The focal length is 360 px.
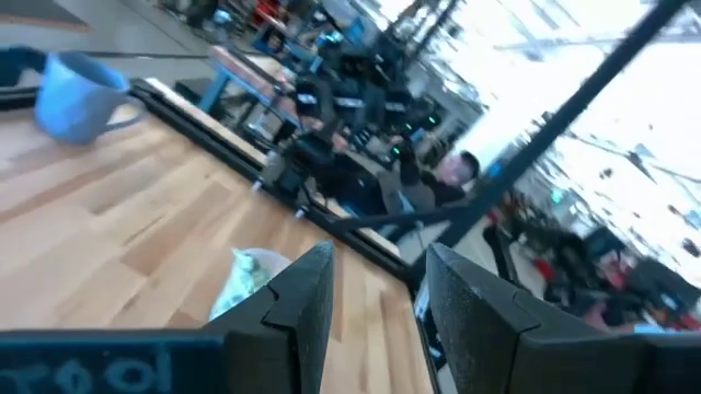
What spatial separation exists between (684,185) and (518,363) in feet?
14.836

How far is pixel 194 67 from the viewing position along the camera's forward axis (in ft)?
12.629

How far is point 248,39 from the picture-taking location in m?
4.548

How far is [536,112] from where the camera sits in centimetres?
391.6

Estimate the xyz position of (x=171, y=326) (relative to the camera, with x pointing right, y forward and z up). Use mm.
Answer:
(-187, 363, -129)

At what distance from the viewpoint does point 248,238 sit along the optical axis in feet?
1.892

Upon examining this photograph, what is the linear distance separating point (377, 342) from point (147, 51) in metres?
3.806

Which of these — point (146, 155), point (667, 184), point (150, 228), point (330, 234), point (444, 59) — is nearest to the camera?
point (150, 228)

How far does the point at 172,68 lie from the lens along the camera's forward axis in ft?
11.228

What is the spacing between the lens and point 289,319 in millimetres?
64

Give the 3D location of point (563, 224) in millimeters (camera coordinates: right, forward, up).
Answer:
(2341, 3916, -265)

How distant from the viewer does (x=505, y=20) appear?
3818mm

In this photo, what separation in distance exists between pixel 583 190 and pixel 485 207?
12.770ft

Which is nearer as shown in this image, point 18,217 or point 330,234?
point 18,217

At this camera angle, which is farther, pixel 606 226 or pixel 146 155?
pixel 606 226

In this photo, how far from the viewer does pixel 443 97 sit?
14.290 ft

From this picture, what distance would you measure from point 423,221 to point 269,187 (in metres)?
0.329
